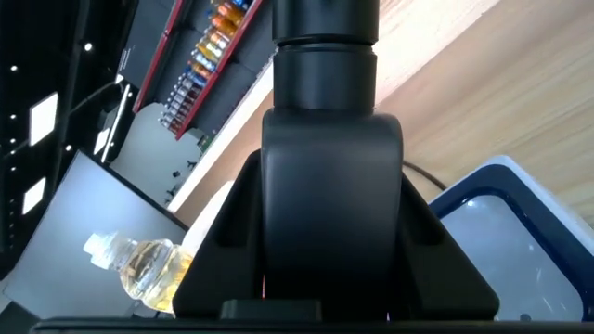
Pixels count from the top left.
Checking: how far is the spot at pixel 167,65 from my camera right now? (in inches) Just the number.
80.0
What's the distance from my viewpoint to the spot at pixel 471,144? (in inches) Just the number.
10.8
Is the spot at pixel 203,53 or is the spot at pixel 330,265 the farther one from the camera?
spot at pixel 203,53
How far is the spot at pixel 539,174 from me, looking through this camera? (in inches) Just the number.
8.1
